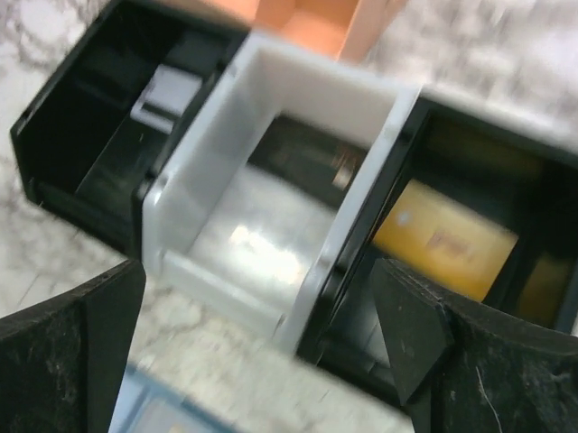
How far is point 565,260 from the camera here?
0.749 ft

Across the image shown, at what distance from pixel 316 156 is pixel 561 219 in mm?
173

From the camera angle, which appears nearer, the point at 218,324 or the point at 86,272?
the point at 218,324

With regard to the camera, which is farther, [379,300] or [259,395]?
[259,395]

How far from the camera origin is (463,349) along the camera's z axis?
8.2cm

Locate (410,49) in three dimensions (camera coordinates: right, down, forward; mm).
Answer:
(106, -147, 345)

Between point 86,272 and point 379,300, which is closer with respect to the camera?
point 379,300

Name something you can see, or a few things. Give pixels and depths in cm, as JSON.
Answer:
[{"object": "yellowish card", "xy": [443, 238], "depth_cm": 29.1}]

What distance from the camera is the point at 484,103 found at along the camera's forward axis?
0.32m

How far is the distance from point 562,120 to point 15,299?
462 millimetres

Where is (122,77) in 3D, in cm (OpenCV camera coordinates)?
(-14.0, -11.7, 32.4)

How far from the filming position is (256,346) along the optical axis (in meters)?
0.28

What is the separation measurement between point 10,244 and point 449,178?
367mm

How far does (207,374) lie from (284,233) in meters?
0.12

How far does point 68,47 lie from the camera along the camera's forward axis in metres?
0.39

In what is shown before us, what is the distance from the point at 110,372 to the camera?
114 millimetres

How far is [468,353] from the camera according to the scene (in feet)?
0.26

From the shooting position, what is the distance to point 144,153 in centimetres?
33.6
